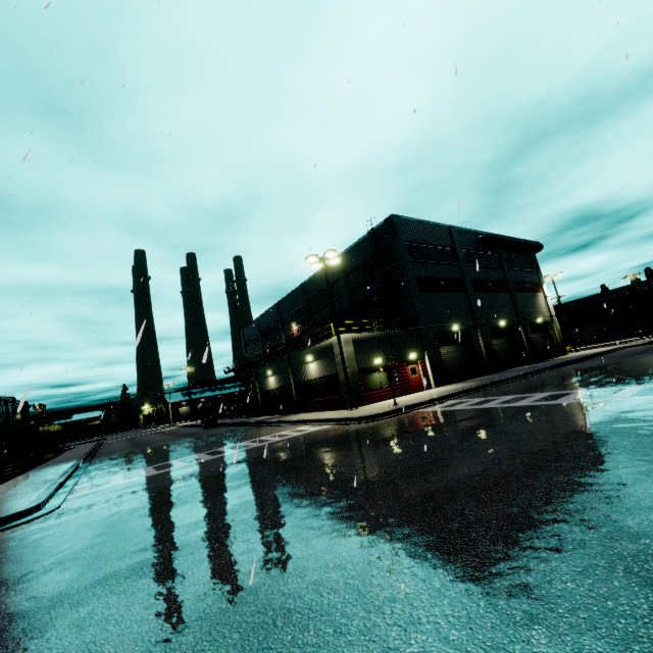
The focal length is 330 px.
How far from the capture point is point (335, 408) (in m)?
22.9

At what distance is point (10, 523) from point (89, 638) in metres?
7.80

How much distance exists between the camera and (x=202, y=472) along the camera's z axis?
34.2 ft

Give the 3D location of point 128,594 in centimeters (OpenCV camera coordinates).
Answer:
(-231, 312, 381)

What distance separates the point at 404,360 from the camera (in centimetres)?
2461

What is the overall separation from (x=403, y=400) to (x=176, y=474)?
13145 millimetres

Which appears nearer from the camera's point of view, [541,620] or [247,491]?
[541,620]

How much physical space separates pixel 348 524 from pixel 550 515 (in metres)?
2.47

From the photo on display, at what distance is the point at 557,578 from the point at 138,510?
8.01m

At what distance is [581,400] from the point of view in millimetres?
10336

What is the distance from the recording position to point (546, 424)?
8.03 metres

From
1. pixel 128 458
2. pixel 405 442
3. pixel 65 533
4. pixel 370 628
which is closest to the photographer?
pixel 370 628

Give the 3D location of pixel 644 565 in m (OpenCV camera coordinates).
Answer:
(2.61, 1.96, 2.68)

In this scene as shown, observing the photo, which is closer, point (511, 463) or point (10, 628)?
point (10, 628)

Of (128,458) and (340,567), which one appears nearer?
(340,567)

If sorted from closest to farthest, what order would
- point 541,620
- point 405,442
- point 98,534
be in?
point 541,620 → point 98,534 → point 405,442

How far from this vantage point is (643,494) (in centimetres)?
382

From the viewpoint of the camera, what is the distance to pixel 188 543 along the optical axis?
4969mm

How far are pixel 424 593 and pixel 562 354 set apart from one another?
45.2m

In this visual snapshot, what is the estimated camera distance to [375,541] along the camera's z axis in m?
3.93

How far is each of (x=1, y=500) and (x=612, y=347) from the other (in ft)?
164

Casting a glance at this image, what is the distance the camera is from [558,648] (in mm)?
2100

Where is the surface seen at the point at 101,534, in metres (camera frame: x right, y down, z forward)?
(-4.28, 3.95, 6.21)
